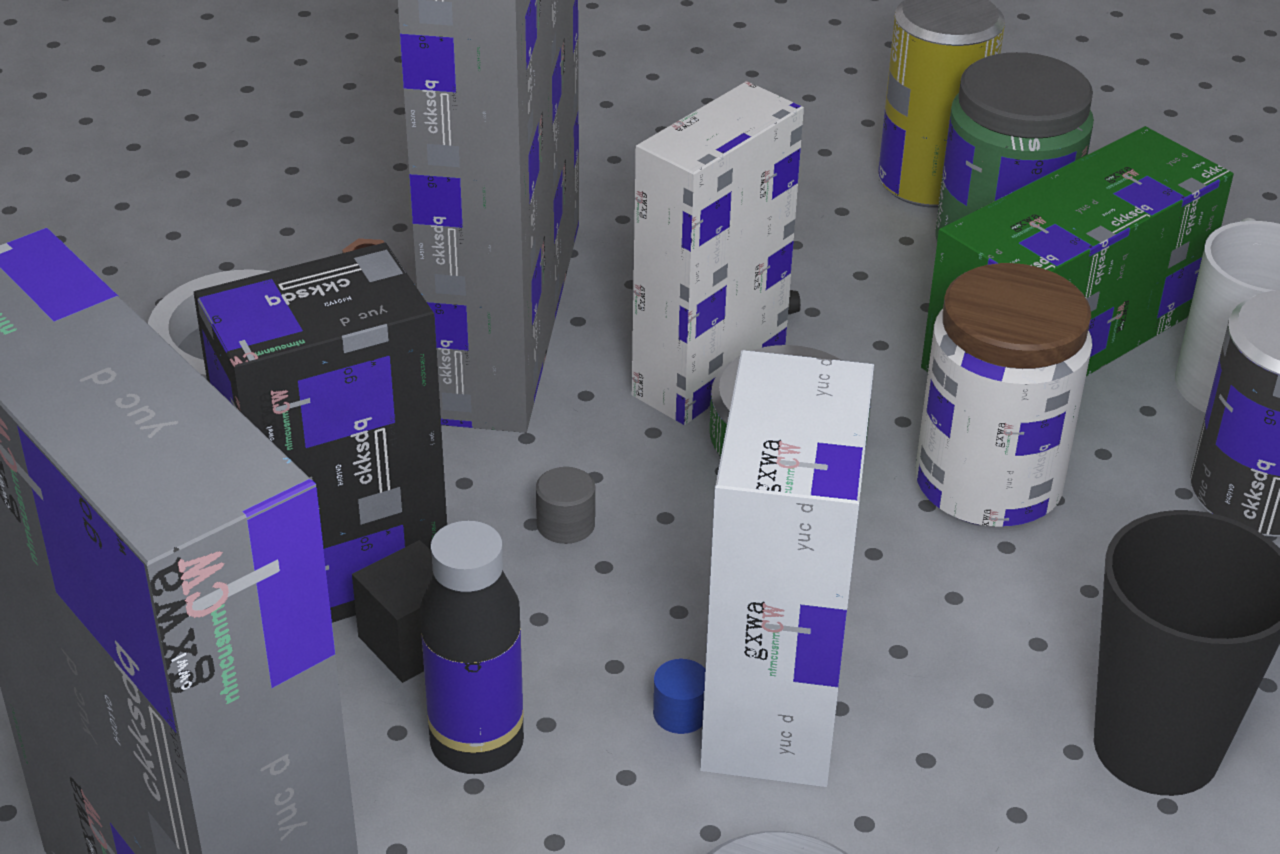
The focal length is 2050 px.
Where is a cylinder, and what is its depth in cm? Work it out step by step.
Pixel: (565, 505)
Endpoints: (565, 467), (565, 543)
Size in the image = 543 − 467 = 76 px
Actual size ≈ 3.9 cm
Distance from the camera = focal length × actual size / size in the image = 2050 × 3.9 / 76 = 105.2 cm
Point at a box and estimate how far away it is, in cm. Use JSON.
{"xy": [339, 396], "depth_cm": 91.7}
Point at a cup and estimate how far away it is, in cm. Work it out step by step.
Pixel: (1172, 675)
Endpoints: (1179, 794), (1198, 511)
Size in the image = √((1198 − 1179)² + (794 − 511)²) = 284 px
Actual size ≈ 12.9 cm
Distance from the camera = focal length × actual size / size in the image = 2050 × 12.9 / 284 = 93.1 cm
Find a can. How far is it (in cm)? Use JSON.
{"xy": [929, 88], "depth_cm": 123.2}
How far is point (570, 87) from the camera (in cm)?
116.8
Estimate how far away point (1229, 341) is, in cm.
101.7
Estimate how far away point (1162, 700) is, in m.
0.879
